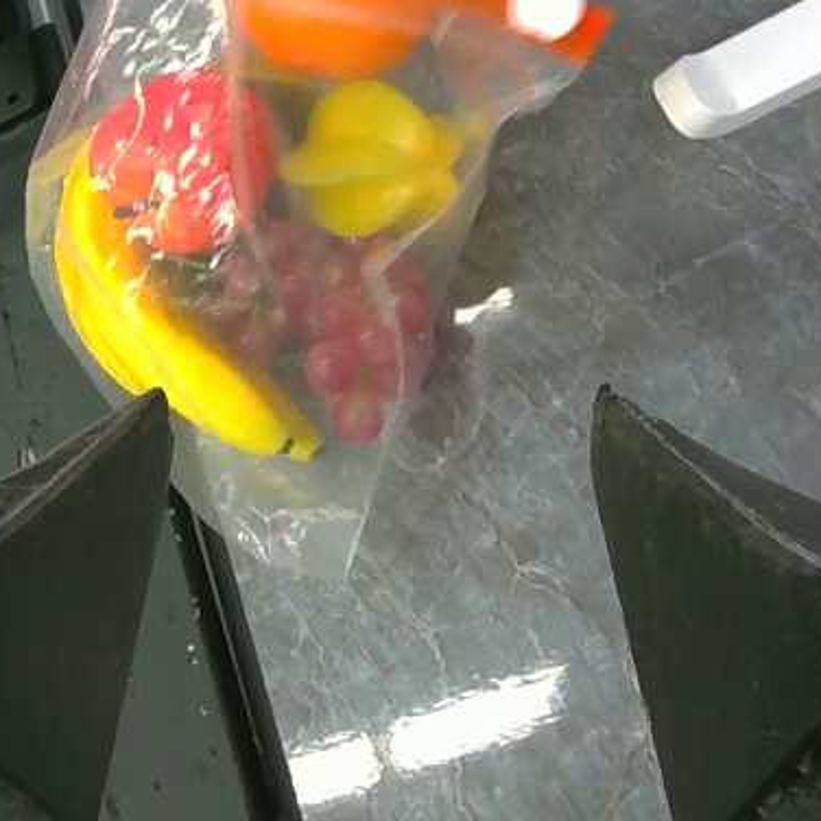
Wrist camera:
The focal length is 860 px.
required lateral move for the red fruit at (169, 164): Left
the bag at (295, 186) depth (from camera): 28.0cm
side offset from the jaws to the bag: Left 2.8cm
